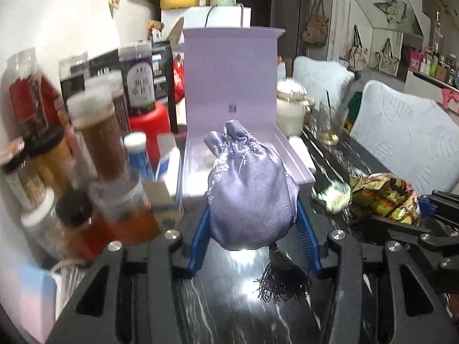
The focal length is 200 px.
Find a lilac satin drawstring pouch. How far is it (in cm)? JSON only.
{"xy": [250, 195], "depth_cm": 9.5}
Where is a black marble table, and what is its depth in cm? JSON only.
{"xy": [318, 308], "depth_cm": 17.7}
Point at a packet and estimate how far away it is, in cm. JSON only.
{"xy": [386, 198], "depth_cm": 12.4}
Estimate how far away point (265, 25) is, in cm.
342.8
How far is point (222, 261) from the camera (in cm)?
24.0
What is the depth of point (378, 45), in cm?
186.5
